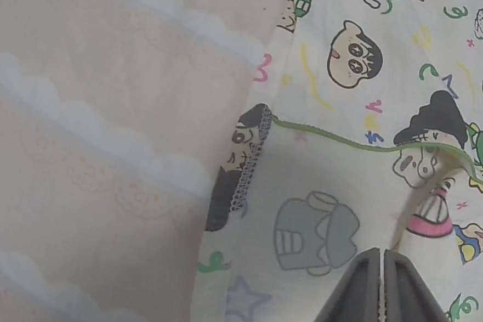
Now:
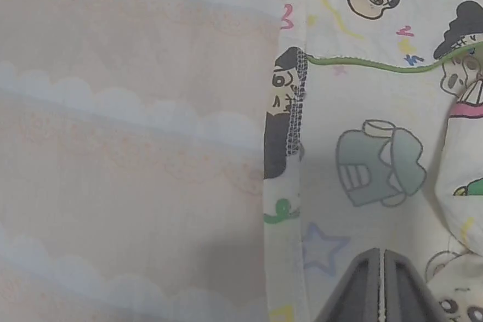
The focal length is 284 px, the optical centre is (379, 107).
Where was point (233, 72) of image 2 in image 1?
[198, 115]
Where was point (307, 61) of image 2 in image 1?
[271, 120]
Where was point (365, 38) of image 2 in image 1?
[334, 107]
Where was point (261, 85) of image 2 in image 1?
[221, 136]
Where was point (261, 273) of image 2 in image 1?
[187, 310]
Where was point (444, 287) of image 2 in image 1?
out of view
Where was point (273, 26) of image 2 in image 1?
[248, 75]
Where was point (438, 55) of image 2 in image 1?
[397, 141]
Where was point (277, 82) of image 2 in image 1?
[236, 138]
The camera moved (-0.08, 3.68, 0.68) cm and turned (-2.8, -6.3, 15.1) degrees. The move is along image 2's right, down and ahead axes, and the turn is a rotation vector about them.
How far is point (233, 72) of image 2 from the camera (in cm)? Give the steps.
Same point in image 1: (198, 115)
Lens distortion: too large to triangulate
Estimated depth ≈ 13.1 cm
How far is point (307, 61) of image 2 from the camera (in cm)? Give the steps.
Same point in image 1: (271, 120)
Lens distortion: small
With the camera's turn undone = (271, 120) rotated by (2.8, 6.3, -15.1) degrees = (310, 129)
Shift in y = 129 − 61 = 68 px
Pixels from centre = 129 − 107 = 22 px
Depth = (focal length × move down − pixels from centre × move ahead) ÷ shift = (284 × 3.68 − 22 × 0.68) ÷ 68 = (1045.12 − 14.96) ÷ 68 = 1030.16 ÷ 68 = 15.1 cm
